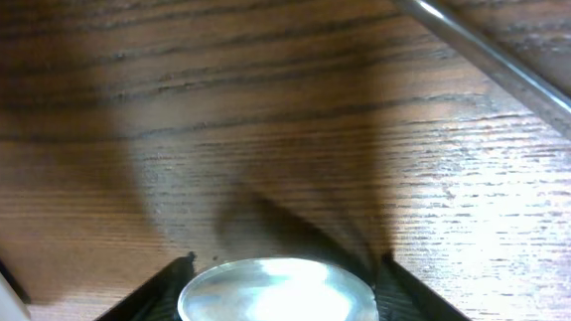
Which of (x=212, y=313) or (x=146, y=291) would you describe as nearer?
(x=146, y=291)

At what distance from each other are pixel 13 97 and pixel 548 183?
0.14 meters

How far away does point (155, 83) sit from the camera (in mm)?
81

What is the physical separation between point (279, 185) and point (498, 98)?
5.5cm

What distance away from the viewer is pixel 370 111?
7.5 centimetres

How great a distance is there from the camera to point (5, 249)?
4.96 inches

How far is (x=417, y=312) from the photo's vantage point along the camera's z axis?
66mm

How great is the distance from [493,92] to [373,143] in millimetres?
27

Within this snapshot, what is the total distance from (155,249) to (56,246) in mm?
42

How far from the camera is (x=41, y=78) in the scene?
0.09 meters

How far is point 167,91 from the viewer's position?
0.08 meters

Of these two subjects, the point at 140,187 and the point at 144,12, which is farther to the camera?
the point at 140,187

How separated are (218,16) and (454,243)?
84 mm

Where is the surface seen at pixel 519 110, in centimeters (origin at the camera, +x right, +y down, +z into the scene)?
(5.1, -1.1, 6.9)

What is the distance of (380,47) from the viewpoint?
68 mm

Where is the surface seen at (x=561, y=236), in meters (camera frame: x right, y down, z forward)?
(0.070, 0.019, 0.082)

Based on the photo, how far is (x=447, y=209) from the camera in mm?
84

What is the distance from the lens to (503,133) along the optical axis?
7.2 centimetres

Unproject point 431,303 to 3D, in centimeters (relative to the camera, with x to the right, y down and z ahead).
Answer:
(3.0, 2.9, 6.6)
